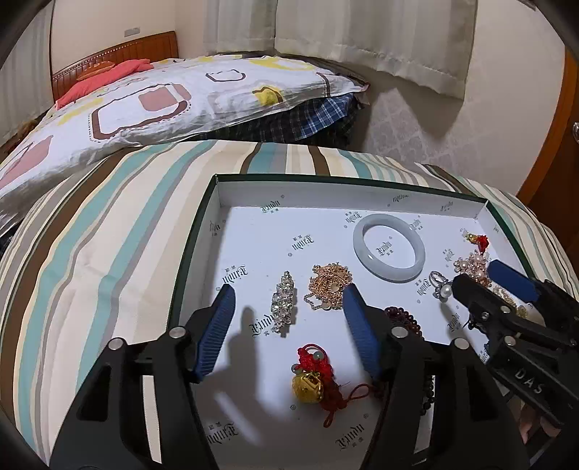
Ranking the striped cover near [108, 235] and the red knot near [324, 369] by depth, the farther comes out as the striped cover.
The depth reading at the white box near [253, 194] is one hundred ninety-five millimetres.
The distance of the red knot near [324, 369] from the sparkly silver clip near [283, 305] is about fifty-one millimetres.
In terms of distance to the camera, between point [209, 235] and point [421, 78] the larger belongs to point [421, 78].
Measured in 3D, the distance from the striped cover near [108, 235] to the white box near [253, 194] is one hundred fifty-one millimetres.
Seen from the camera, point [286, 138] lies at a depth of six hundred sixty-two millimetres.
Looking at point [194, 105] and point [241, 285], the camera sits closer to point [241, 285].
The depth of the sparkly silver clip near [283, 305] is one hundred forty-one millimetres.
